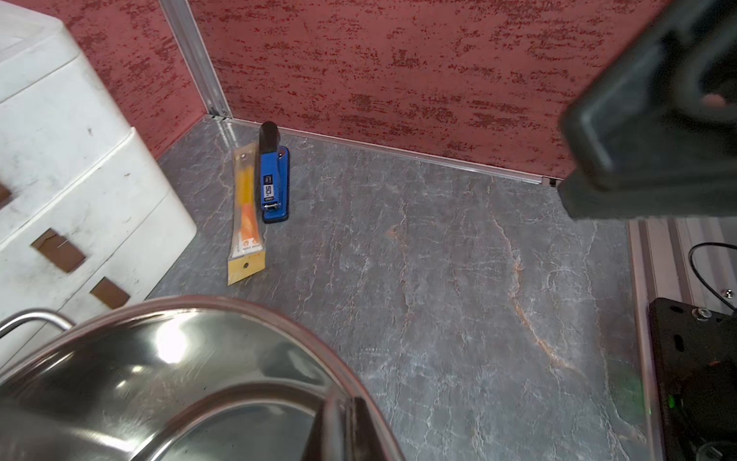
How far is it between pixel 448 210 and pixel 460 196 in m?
0.030

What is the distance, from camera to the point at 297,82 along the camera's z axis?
0.583 m

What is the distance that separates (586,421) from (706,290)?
19.8cm

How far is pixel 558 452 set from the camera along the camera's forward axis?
28.2 centimetres

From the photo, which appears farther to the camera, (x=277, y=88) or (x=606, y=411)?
(x=277, y=88)

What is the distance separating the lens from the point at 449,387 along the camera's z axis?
1.028 ft

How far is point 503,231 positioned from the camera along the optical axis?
42.2 cm

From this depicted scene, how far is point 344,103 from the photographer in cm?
58.0

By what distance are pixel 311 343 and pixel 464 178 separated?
1.243ft

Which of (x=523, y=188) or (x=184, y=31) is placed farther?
(x=184, y=31)

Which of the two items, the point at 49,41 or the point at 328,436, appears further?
the point at 49,41

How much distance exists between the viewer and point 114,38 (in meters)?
0.472

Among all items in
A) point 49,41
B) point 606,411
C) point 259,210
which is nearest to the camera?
point 49,41

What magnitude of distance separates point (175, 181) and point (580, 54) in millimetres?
597

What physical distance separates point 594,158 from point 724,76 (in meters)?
0.016

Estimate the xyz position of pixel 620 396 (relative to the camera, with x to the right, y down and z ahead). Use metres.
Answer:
(0.222, 0.138, 0.306)

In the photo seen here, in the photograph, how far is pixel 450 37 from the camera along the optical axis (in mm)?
449

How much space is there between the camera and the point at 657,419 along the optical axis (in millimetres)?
293

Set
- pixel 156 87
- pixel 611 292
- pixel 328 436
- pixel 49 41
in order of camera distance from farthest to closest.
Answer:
pixel 156 87 → pixel 611 292 → pixel 49 41 → pixel 328 436

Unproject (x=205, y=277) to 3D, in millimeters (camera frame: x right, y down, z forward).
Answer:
(-209, 56, 395)

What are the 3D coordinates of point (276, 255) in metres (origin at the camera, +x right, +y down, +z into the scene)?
(-0.122, 0.031, 0.413)

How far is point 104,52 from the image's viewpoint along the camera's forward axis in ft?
1.522

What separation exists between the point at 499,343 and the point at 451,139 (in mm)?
334
